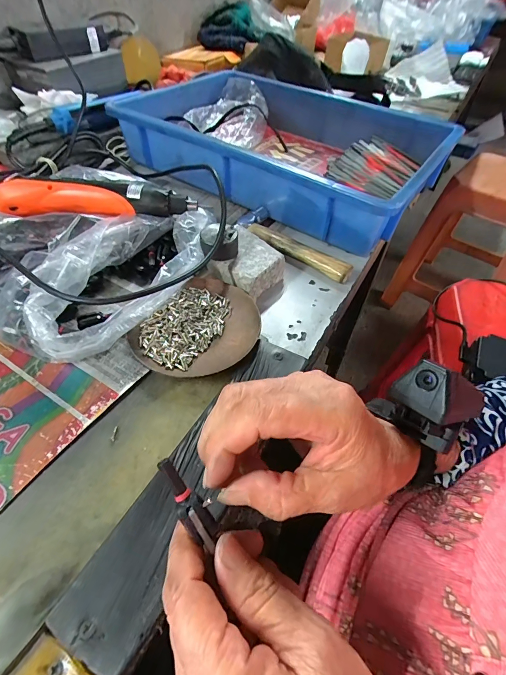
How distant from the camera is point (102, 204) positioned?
362mm

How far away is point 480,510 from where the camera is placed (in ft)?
0.617

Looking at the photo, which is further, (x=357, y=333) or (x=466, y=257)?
(x=466, y=257)

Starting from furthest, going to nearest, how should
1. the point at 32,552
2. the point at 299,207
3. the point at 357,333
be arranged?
the point at 357,333 → the point at 299,207 → the point at 32,552

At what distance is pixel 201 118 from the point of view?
1.909 ft

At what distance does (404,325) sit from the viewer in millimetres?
1336

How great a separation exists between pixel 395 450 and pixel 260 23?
1.121m

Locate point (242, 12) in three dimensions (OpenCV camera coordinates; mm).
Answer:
(-23, -757, 799)

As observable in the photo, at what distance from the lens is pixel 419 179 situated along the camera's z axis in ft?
1.253

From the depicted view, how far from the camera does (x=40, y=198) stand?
359 mm

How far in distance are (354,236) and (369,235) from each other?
20 millimetres

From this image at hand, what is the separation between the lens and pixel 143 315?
0.295 metres

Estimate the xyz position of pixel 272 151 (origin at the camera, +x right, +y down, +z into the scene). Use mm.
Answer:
(34, -320, 589)

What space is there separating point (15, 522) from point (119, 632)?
0.095 metres

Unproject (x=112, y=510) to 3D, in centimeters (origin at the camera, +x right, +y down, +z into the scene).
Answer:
(-9.0, 11.1, 22.0)

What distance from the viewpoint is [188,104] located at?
56.6cm

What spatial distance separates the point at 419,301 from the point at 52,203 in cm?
126.9

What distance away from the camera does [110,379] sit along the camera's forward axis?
0.279 meters

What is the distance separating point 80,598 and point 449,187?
1212 millimetres

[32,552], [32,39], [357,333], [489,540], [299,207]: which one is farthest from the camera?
[357,333]

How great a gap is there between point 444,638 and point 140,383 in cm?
24.2

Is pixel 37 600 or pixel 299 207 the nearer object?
pixel 37 600
